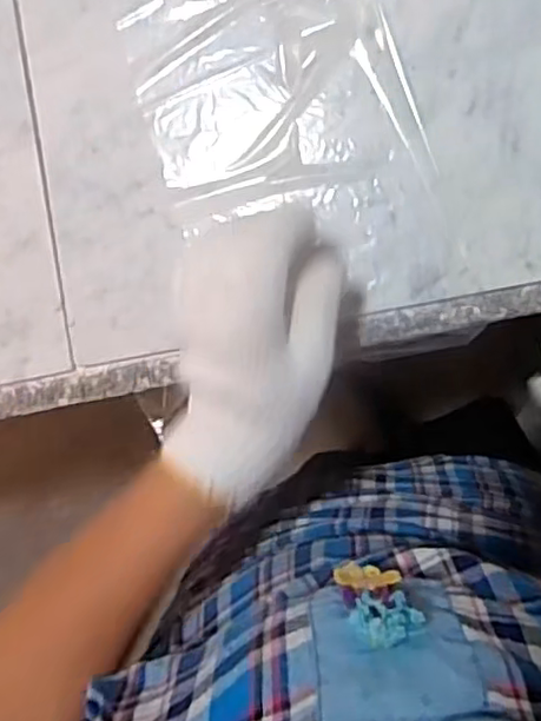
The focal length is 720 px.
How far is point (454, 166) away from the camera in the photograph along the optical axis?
44.0 cm

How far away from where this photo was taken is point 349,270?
0.45 meters

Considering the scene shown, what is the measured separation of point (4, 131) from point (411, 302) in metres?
0.29

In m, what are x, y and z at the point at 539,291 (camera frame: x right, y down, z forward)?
(0.177, -0.047, 0.457)

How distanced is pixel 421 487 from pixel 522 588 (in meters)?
0.39

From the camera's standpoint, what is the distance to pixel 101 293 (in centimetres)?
47.2

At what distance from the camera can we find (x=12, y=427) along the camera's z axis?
1.35m

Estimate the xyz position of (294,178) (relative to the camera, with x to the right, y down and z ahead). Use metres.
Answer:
(0.016, -0.119, 0.450)

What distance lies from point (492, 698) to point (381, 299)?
0.849 feet

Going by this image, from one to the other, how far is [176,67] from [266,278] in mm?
184

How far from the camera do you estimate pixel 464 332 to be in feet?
1.56

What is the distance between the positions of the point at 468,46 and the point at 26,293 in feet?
1.07

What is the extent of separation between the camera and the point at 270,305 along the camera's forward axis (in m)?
0.36

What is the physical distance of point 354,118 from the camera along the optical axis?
442mm

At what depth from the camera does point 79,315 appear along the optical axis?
477 mm

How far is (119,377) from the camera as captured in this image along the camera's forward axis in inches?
19.18

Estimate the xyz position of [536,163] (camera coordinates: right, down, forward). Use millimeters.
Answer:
(172, -128, 434)
